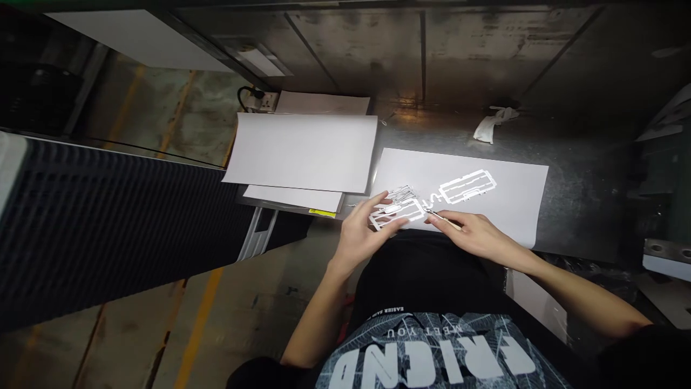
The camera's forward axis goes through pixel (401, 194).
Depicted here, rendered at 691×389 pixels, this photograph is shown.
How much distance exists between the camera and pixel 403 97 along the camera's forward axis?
1.737 ft

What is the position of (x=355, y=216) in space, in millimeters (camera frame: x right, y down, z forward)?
(-69, 44, 258)

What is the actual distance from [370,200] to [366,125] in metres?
0.390

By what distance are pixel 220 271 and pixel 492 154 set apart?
2.486 meters

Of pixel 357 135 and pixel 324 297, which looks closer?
pixel 324 297

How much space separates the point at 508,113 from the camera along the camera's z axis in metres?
0.476

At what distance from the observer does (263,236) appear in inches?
39.79

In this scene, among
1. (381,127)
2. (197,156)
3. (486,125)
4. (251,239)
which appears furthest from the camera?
(197,156)

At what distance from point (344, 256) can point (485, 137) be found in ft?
1.738

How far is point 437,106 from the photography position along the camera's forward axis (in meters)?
0.536

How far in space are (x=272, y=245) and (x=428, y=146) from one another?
124.1cm

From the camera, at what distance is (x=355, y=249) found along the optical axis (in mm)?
250

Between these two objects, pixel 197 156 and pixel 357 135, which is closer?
pixel 357 135

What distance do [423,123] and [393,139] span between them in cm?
11.5

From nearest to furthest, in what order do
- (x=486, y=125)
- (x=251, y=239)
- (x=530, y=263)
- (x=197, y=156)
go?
1. (x=530, y=263)
2. (x=486, y=125)
3. (x=251, y=239)
4. (x=197, y=156)

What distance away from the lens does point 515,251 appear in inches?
8.87

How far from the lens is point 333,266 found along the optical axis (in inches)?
10.14

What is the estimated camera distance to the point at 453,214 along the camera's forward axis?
0.911ft

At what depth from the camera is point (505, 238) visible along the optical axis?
0.775ft

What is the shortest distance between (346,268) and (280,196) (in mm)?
535

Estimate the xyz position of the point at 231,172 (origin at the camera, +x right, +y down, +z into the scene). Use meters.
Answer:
(-0.574, -0.098, 0.580)

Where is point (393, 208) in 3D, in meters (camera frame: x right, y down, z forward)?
(-0.013, 0.031, 0.283)
